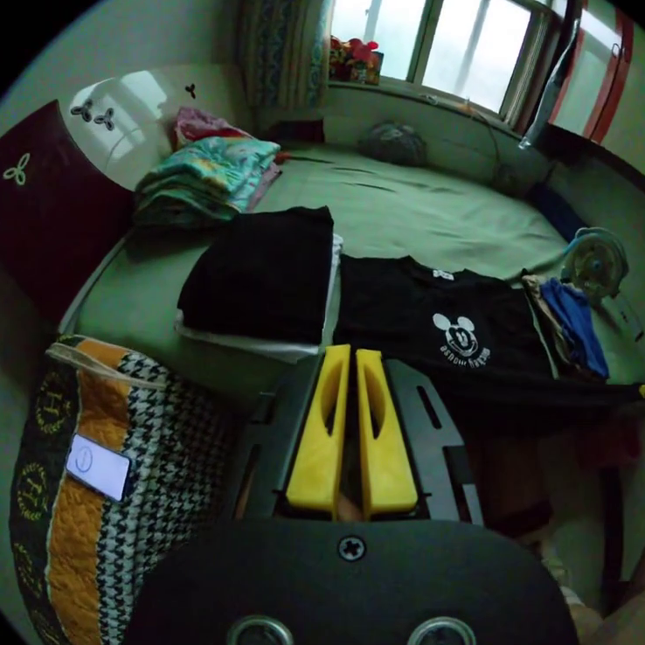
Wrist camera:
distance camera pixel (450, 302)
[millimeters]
680 mm
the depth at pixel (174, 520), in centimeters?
41.0 cm
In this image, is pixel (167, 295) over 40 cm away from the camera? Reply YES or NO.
YES
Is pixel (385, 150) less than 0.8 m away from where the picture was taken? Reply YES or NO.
NO
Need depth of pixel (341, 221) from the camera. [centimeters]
91.9 cm
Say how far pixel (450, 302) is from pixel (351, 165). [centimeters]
122.1 cm
